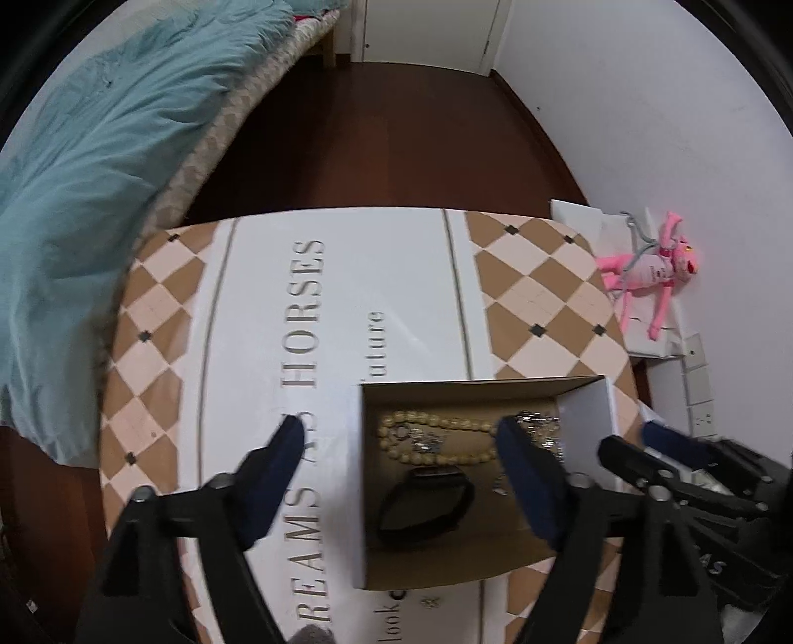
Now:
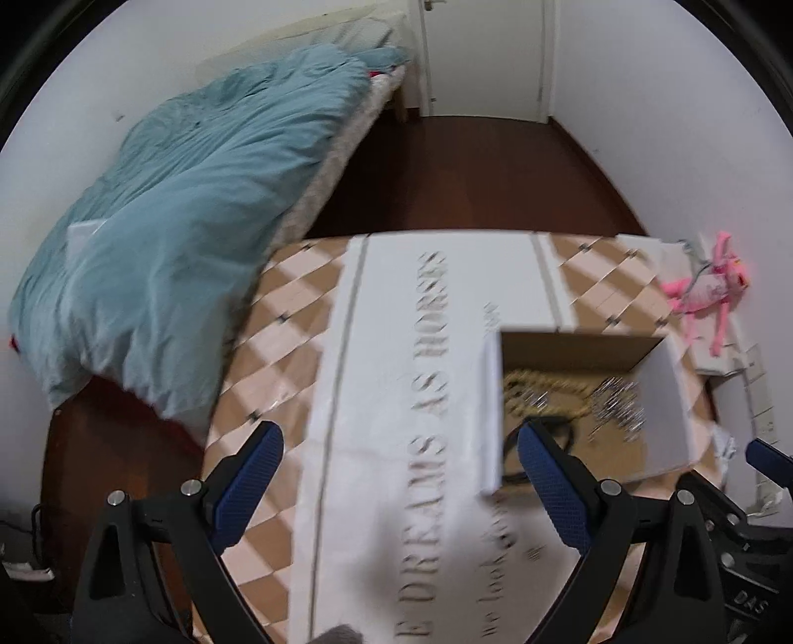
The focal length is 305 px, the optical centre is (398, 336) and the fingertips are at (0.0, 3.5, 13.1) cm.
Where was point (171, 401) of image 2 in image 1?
[59, 450]
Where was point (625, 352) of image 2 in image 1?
[547, 389]
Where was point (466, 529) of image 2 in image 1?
[349, 588]
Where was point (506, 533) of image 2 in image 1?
[395, 588]
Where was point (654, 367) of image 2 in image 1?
[585, 403]
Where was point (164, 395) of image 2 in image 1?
[51, 444]
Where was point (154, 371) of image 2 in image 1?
[35, 423]
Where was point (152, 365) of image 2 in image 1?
[32, 417]
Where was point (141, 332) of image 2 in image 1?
[13, 384]
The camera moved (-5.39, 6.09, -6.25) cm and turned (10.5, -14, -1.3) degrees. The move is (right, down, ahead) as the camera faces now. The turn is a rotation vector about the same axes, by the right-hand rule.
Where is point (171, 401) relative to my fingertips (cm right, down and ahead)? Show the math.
Same point in image 1: (59, 450)
Lens distortion: too large to triangulate
Depth: about 24.1 cm
Right of the camera: about -23.1 cm
Down from the camera: about 6.6 cm
From the fingertips = (right, down, depth) - fingertips = (-23.1, 6.6, 24.1) - (0.0, 3.5, 13.1) = (-23.1, 3.1, 11.0) cm
Between the fingers? no
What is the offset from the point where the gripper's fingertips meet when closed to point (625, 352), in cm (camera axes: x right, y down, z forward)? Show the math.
Same point in image 1: (547, 389)
Lens distortion: significant, but it mostly cancels in the depth
Corrected for the turn = (547, 389) rotated by (-10.5, 14, 1.3) degrees = (665, 470)
Shift in y = 470 - 352 = 118 px
Pixels from centre = 470 - 336 = 134 px
Depth = (focal length * move down - pixels from centre * move ahead) / shift = (305 * 6.09 - 134 * (-6.25)) / 118 = (1857.45 - (-837.5)) / 118 = 2694.95 / 118 = 22.8 cm
Right of the camera: about 21.3 cm
Down from the camera: about 1.5 cm
From the fingertips = (right, down, depth) - fingertips = (21.3, 1.5, 22.8) - (0.0, 3.5, 13.1) = (21.3, -2.0, 9.7) cm
Between the fingers? no
